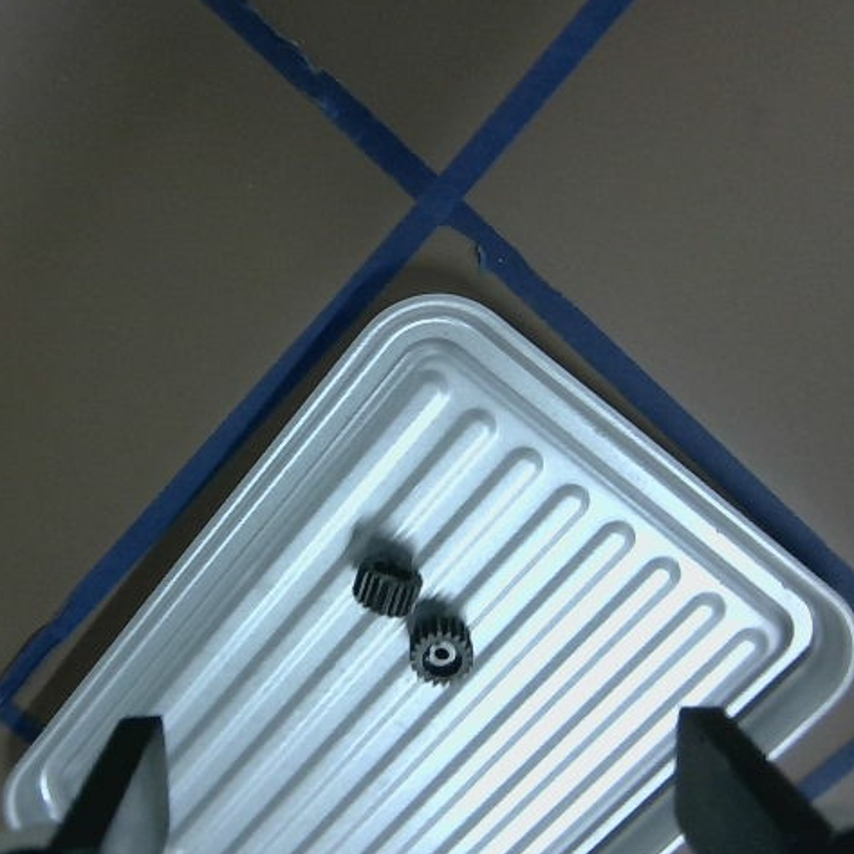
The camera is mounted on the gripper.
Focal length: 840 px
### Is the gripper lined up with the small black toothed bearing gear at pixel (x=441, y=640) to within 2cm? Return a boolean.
false

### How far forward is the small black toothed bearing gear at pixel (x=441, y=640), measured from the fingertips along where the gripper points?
approx. 116mm

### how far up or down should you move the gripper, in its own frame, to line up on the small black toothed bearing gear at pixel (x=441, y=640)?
down: 26mm

